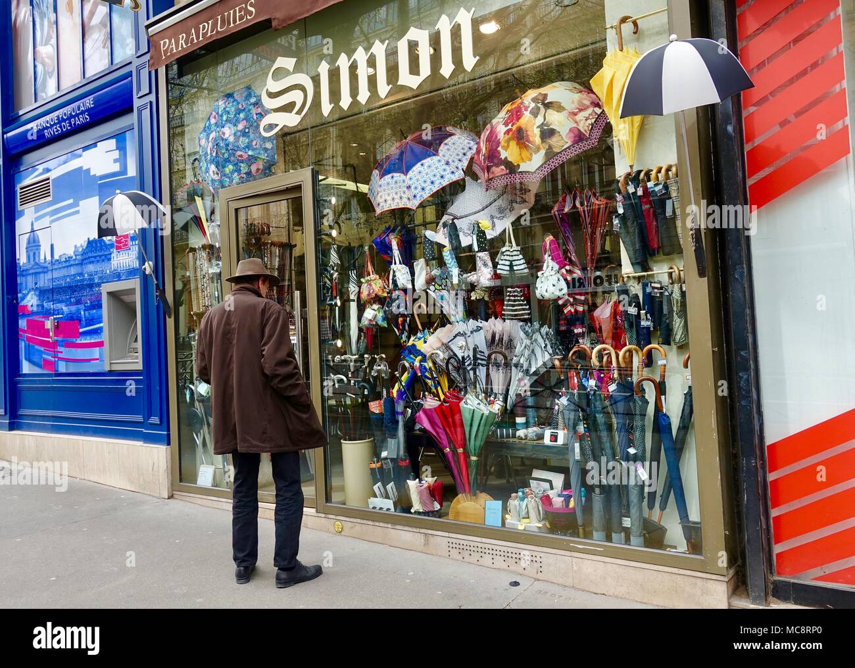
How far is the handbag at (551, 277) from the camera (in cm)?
425.8
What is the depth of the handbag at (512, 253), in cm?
446.9
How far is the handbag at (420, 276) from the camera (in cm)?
488.7
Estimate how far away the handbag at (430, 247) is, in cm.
485.9
